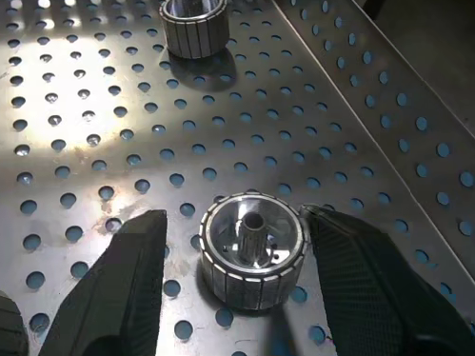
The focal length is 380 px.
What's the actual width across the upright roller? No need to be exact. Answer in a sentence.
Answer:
Width-wise, the upright roller comes in at 0.03 metres.
